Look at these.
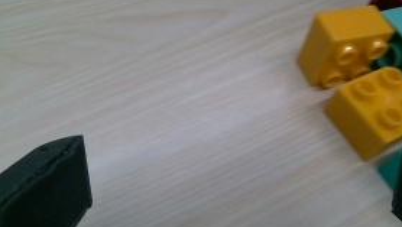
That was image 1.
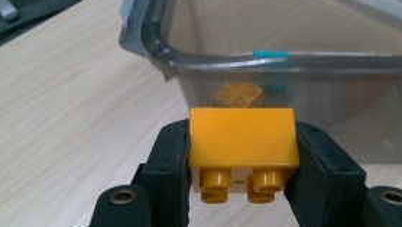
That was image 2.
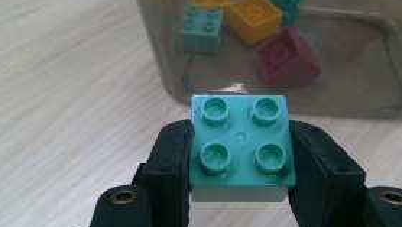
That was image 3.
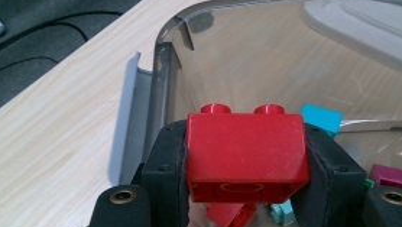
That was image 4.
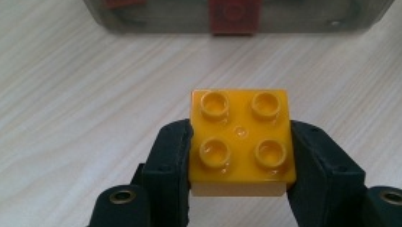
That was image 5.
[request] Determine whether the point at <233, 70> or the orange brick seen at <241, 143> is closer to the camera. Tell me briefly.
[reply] The orange brick seen at <241, 143>.
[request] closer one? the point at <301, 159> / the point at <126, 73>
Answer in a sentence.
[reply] The closer one is the point at <301, 159>.
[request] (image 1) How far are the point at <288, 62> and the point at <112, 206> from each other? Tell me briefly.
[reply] Roughly 11.4 cm in a straight line.
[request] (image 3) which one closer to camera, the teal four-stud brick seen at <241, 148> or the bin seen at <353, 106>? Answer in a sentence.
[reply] That's the teal four-stud brick.
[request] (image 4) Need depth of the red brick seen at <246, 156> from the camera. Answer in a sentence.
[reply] Its depth is about 9.1 cm.
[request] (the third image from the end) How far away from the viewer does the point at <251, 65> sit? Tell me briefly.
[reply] 18.7 cm.
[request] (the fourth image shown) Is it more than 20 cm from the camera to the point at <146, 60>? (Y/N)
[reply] Y
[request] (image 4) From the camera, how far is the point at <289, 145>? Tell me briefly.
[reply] Close to 9.1 cm.
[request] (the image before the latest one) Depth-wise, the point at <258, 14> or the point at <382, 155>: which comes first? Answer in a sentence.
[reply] That would be the point at <258, 14>.
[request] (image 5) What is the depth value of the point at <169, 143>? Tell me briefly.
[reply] 8.8 cm, roughly.
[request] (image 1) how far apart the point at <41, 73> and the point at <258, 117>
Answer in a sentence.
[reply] My estimate is 11.0 cm.
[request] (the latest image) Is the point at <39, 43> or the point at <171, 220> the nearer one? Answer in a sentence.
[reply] It looks like the point at <171, 220> is nearer.
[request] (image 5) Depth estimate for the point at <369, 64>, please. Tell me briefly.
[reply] Around 19.7 cm.
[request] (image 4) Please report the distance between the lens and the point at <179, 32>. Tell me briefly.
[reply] Estimated at 19.7 cm.
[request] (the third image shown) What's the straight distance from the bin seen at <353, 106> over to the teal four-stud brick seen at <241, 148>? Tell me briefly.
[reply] About 14.1 cm apart.
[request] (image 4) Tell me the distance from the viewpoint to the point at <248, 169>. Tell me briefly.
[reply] Roughly 8.9 cm from the viewpoint.
